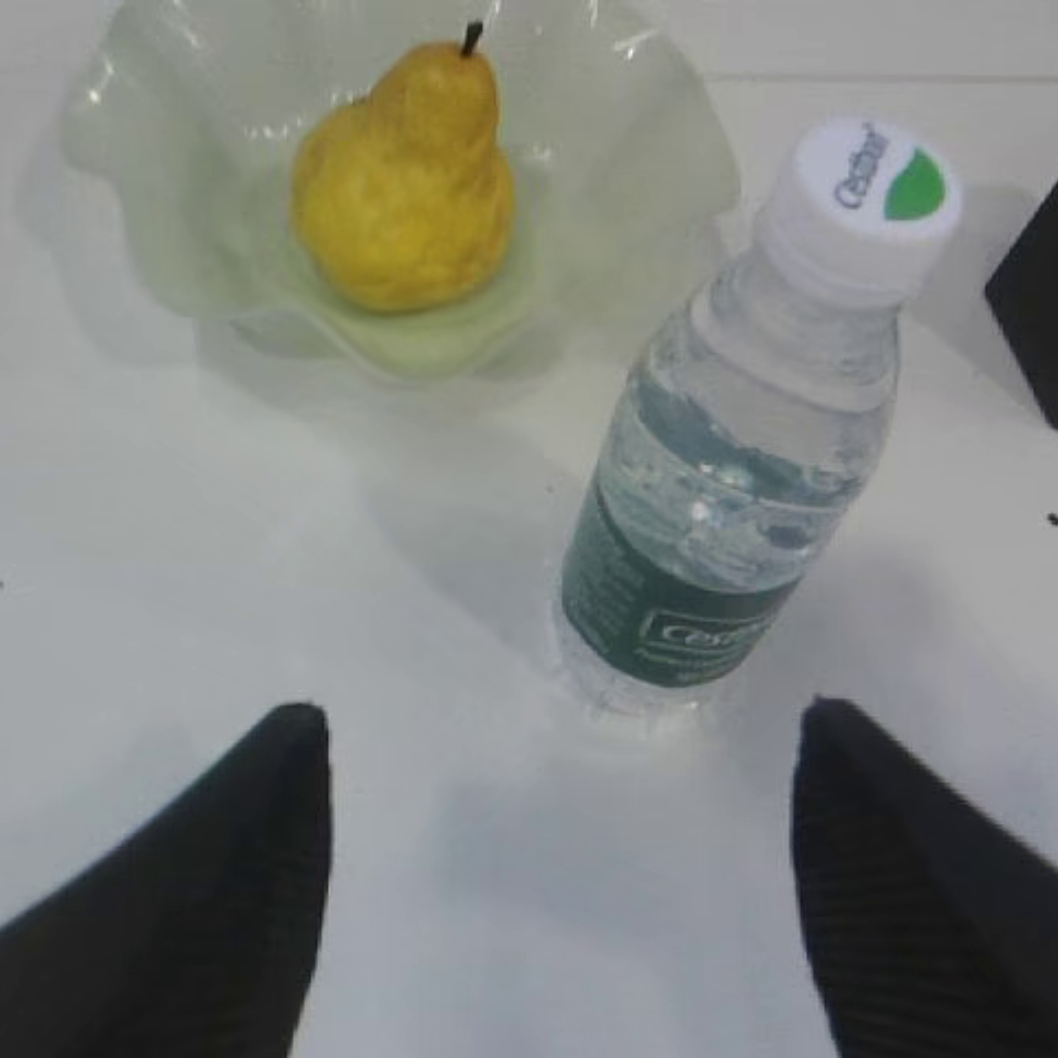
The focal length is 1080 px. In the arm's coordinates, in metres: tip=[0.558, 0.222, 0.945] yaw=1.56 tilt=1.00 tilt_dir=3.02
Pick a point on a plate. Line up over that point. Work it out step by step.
Plate: pixel (600, 133)
Going straight down, the gripper lands at: (432, 1039)
Offset right in the picture ≈ 0.043 m
Offset up in the picture ≈ 0.317 m
Picture right, in the arm's axes = (cos(yaw), sin(yaw)) = (cos(1.56), sin(1.56)) = (0.011, 1.000)
Picture up, in the arm's axes = (-sin(yaw), cos(yaw)) = (-1.000, 0.011)
Move = offset right × picture right + offset up × picture up = 0.043 × (0.011, 1.000) + 0.317 × (-1.000, 0.011) = (-0.317, 0.046) m
Goal = tip + move = (0.558, 0.222) + (-0.317, 0.046) = (0.241, 0.268) m
Distance to move = √((-0.317)² + 0.046²) = 0.320 m
Lined up already (within 0.02 m)? 0.320 ≥ 0.02, so no
